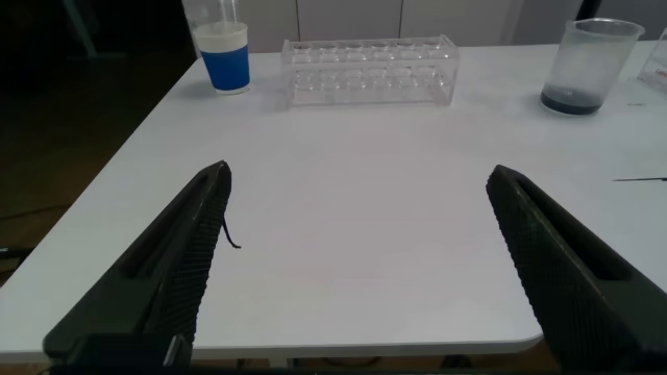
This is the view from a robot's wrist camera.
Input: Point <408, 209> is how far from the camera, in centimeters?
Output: roughly 32.1 centimeters
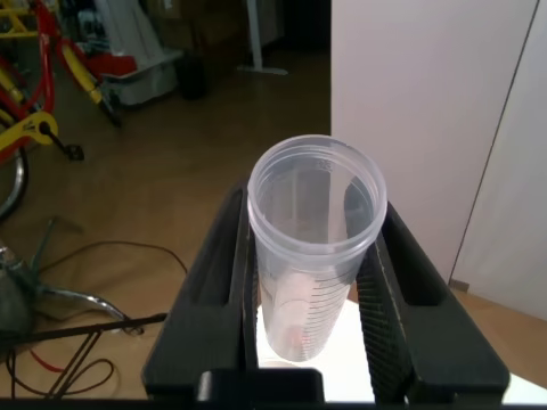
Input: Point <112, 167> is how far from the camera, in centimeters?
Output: roughly 211.8 centimeters
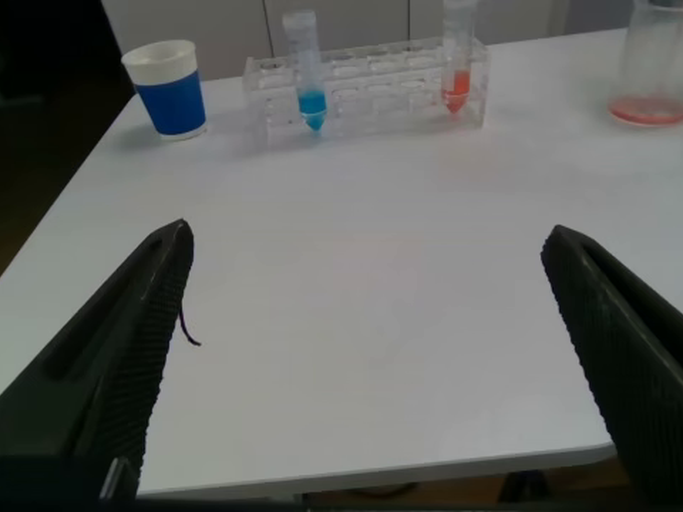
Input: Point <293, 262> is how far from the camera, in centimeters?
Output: roughly 34.4 centimeters
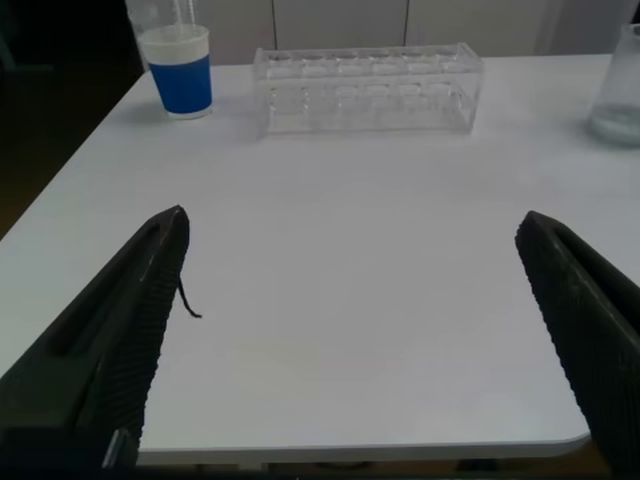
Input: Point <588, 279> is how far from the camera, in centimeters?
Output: roughly 9.0 centimeters
